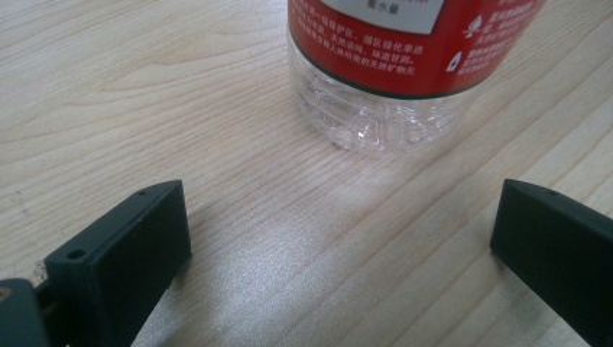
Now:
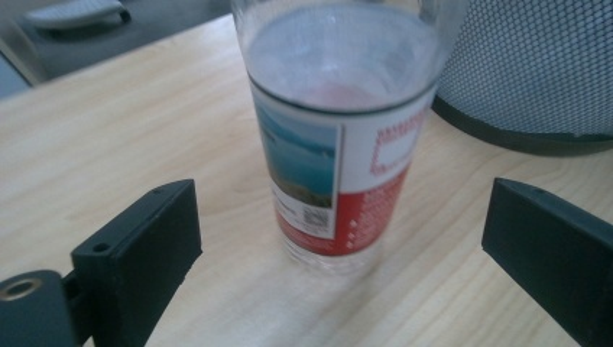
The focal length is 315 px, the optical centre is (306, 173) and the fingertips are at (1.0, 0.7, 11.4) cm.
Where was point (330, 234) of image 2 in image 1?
[426, 23]
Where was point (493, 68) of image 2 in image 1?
out of view
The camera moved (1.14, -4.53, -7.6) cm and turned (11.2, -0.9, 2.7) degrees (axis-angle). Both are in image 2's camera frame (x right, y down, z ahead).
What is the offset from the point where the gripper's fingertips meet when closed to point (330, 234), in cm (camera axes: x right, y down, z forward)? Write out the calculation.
In image 1: (426, 23)
Lens distortion: small
With the camera's turn undone = (426, 23) rotated by (-11.2, 0.9, -2.7) degrees = (418, 87)
Parallax in y = 87 − 234 = -147 px
Pixels from centre = 87 − 173 = -86 px
Depth = (focal length × move down − pixels from centre × move ahead) ÷ parallax = (315 × (-4.53) − (-86) × (-7.6)) ÷ (-147) = (-1426.95 − 653.6) ÷ (-147) = -2080.55 ÷ (-147) = 14.2 cm
Right of the camera = (x − centre x) × depth ÷ focal length = (330 − 306) × 14.2 ÷ 315 = 1.1 cm
Down from the camera = (y − centre y) × depth ÷ focal length = (234 − 173) × 14.2 ÷ 315 = 2.7 cm
From the fingertips = (right, down, depth) − fingertips = (1.1, 2.7, 14.2) − (1.0, 0.7, 11.4) = (0.1, 2.0, 2.8) cm
Between the fingers? no
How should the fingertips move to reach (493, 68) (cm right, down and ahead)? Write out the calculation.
In image 1: out of view, so can't triangulate
Depth ≈ 20.6 cm
Right of the camera ≈ 12.4 cm
Down from the camera ≈ -7.0 cm
From the fingertips = (right, down, depth) − fingertips = (12.4, -7.0, 20.6) − (1.0, 0.7, 11.4) = (11.4, -7.7, 9.2) cm
Between the fingers? no
